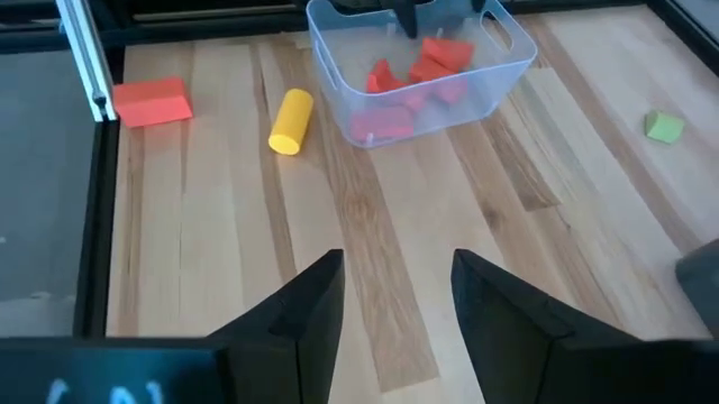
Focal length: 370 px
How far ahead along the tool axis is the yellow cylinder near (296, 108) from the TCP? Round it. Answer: Ignoring sideways offset, the yellow cylinder near (296, 108) is ahead of the fingertips along the gripper's pointing direction by 26 cm.
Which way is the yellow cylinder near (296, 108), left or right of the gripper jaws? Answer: The side of the gripper that the yellow cylinder near (296, 108) is on is the left.
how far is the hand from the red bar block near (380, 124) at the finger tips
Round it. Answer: The gap from the gripper tips to the red bar block near (380, 124) is around 24 cm.
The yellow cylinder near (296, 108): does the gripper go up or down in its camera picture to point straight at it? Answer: Per the wrist feed, pointing the jaws at the yellow cylinder near (296, 108) needs a move up.
